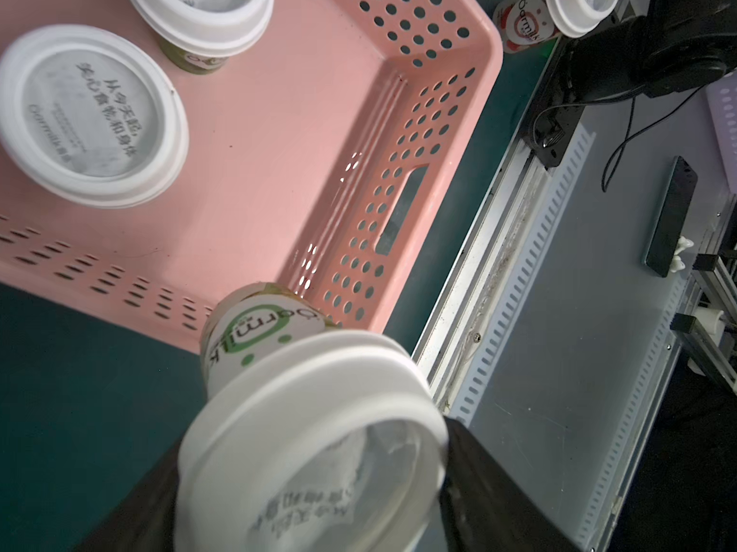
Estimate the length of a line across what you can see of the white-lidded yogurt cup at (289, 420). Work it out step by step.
True size ≈ 5.8 cm
Edges: (198, 415), (446, 429)
Apparent size = sqrt((446 - 198)^2 + (429 - 415)^2) = 248 px
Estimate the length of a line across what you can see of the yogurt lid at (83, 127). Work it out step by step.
True size ≈ 6.8 cm
Edges: (51, 191), (127, 40)
Apparent size = sqrt((127 - 51)^2 + (191 - 40)^2) = 169 px
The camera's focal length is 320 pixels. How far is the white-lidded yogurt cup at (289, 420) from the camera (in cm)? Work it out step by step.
Depth = focal length * true size / apparent size = 320 * 5.8 / 248 = 7.5 cm
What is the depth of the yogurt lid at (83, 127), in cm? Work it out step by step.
Depth = focal length * true size / apparent size = 320 * 6.8 / 169 = 12.9 cm
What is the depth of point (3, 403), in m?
0.194
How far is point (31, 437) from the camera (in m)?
0.202
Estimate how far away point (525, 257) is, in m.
0.379
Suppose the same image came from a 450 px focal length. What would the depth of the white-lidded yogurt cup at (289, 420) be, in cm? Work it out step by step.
Depth = focal length * true size / apparent size = 450 * 5.8 / 248 = 10.5 cm
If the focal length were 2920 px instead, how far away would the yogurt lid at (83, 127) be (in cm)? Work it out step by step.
Depth = focal length * true size / apparent size = 2920 * 6.8 / 169 = 117.5 cm
